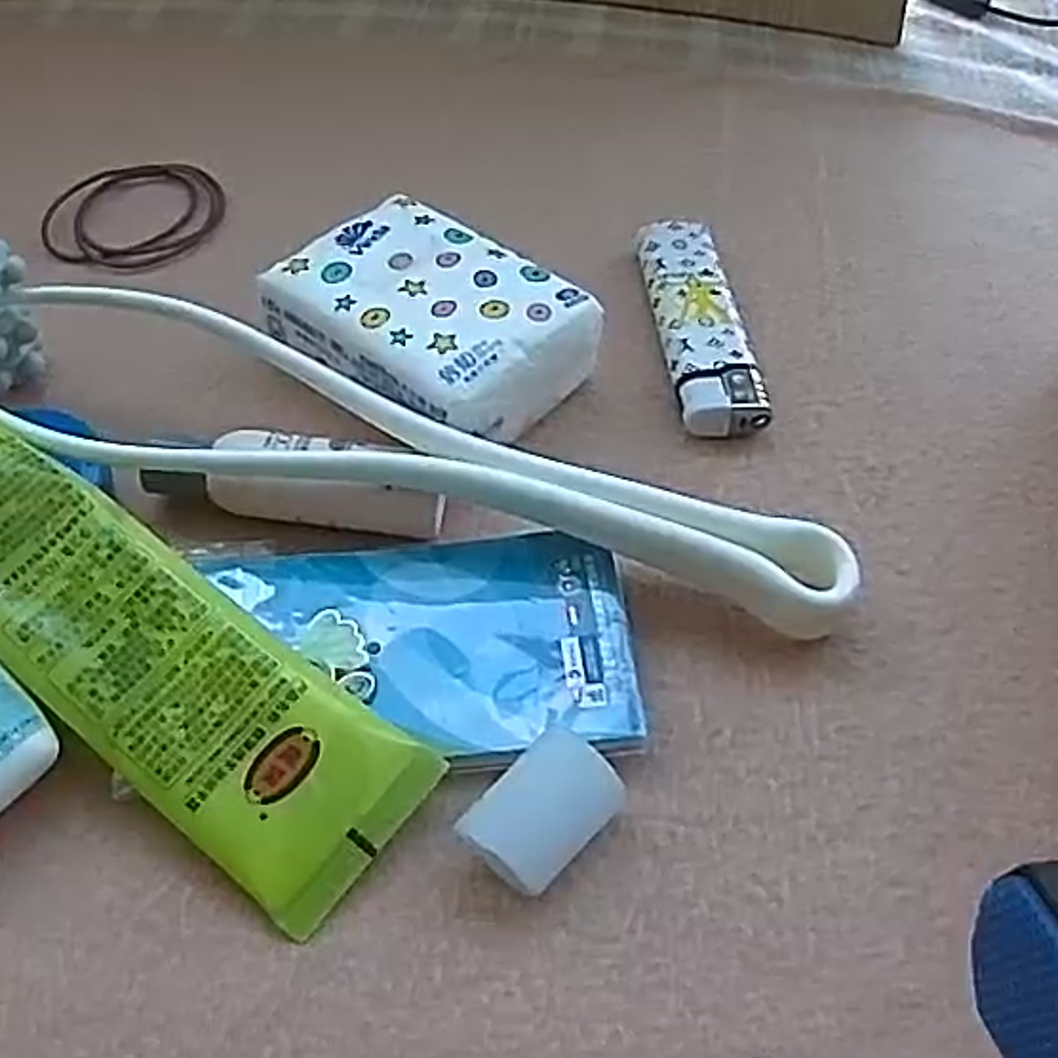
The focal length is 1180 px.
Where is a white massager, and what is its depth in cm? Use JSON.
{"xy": [411, 425], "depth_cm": 26.4}
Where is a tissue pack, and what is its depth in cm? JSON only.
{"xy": [431, 311], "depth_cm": 28.6}
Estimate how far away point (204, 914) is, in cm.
21.4
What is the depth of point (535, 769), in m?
0.221
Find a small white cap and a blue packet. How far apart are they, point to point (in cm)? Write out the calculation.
Small white cap: pixel (539, 815), depth ≈ 21.6 cm
Blue packet: pixel (469, 634), depth ≈ 25.1 cm
Gap across the image ≈ 3.4 cm
Depth gap = 25.1 - 21.6 = 3.5 cm
Straight-line distance = sqrt(gap across the image^2 + depth gap^2) = sqrt(3.4^2 + 3.5^2) = 4.9 cm
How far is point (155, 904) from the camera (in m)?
0.215
